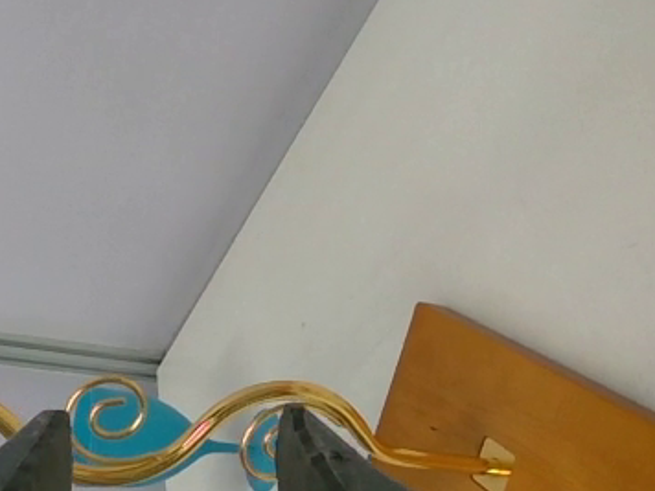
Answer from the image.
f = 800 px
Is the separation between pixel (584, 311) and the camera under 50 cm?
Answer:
yes
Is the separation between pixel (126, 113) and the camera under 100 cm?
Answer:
yes
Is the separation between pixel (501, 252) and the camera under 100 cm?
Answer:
yes
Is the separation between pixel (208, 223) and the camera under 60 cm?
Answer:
no
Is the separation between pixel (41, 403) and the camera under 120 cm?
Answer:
yes
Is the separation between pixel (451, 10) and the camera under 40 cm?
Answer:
no
